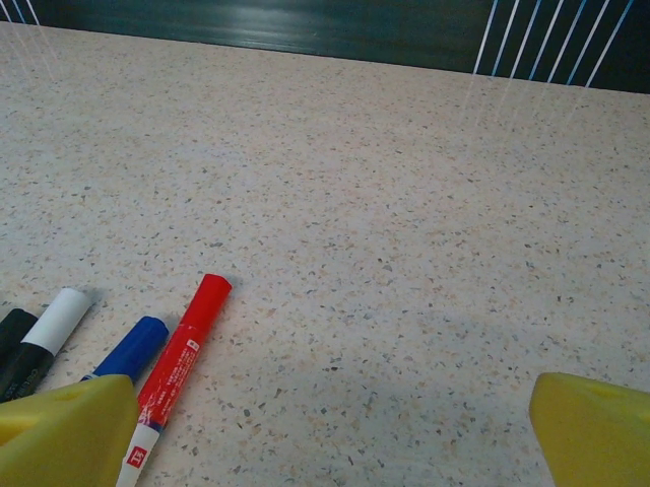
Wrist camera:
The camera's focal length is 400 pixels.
### Suppose the picture is mirrored top-to-bottom. Is the red cap at (208, 299) then to the right or left of the white cap at (53, 329)?
(A) left (B) right
(B) right

### To separate the white cap at (53, 329) from the red cap at (208, 299) by inserting the gripper between them, on which side of the red cap at (208, 299) does it enter in the image, right or left?
(A) right (B) left
(B) left

